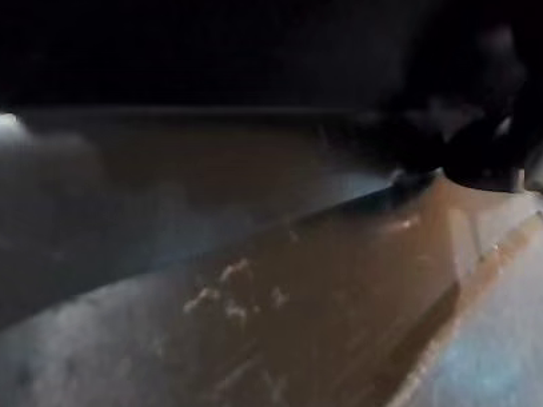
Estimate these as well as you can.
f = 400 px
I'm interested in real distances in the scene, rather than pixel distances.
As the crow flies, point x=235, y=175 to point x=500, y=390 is 9.0 centimetres.
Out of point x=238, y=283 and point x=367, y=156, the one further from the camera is point x=367, y=156.
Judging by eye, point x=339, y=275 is 7.4 centimetres from the camera.
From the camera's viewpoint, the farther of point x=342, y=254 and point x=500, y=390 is point x=500, y=390.
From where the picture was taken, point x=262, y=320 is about 6.2 centimetres away.
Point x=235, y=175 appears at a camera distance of 6.2 centimetres.
